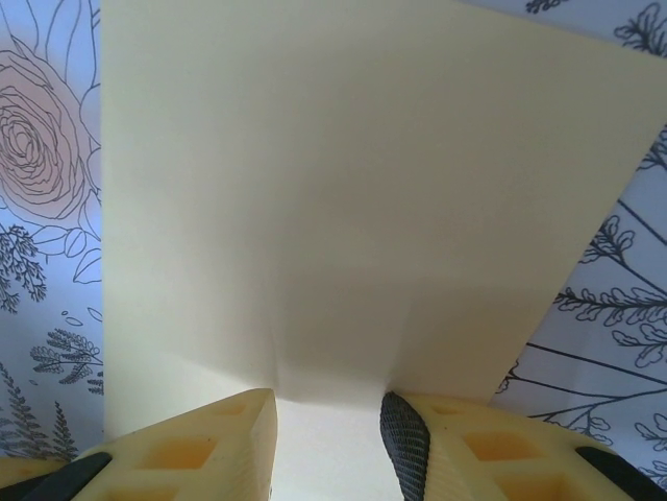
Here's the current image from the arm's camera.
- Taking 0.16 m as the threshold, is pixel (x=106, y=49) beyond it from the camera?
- no
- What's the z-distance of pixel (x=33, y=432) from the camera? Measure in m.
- approximately 0.145 m
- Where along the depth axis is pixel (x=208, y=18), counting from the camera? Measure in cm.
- approximately 7.1 cm
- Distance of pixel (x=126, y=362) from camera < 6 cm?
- no
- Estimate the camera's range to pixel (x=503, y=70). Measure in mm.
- approximately 60 mm
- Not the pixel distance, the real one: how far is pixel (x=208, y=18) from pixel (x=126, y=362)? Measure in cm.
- approximately 9.2 cm
